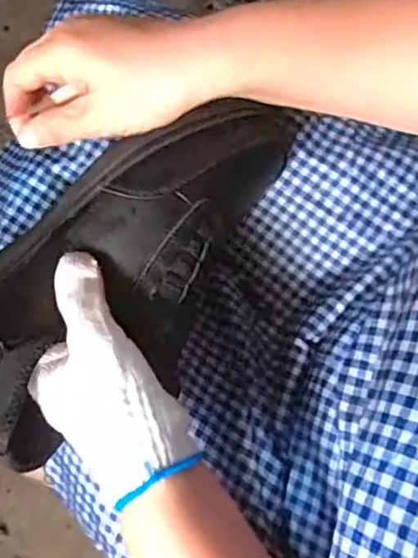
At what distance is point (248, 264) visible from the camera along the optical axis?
0.481m

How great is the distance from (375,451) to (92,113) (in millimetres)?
212

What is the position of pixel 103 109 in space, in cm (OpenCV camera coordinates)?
(-5.8, -9.2, 32.0)

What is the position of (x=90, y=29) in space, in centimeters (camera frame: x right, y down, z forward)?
(-6.3, -13.4, 31.2)

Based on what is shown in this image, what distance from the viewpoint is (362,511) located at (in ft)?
0.817

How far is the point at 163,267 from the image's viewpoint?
1.189ft

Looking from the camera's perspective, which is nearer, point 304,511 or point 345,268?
point 304,511

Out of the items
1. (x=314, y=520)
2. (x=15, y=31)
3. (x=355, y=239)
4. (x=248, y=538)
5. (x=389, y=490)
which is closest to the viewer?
(x=389, y=490)

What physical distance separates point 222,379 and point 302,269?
0.352 feet

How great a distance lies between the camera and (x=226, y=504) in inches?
13.23

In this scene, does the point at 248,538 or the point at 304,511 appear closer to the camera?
the point at 248,538

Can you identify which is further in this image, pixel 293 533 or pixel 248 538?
pixel 293 533

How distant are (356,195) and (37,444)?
0.909ft

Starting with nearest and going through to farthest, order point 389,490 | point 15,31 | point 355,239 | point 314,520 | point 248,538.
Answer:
1. point 389,490
2. point 248,538
3. point 314,520
4. point 355,239
5. point 15,31

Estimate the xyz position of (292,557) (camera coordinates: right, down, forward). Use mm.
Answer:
(47, 162, 382)

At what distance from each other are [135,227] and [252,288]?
142 millimetres

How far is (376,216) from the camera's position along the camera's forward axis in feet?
1.503

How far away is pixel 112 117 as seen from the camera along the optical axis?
1.061ft

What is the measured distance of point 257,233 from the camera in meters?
0.474

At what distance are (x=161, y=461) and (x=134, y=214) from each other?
14.0 centimetres

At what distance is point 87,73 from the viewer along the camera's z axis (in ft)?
1.027

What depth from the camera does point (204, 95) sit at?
331mm

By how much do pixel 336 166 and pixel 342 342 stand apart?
0.411 ft
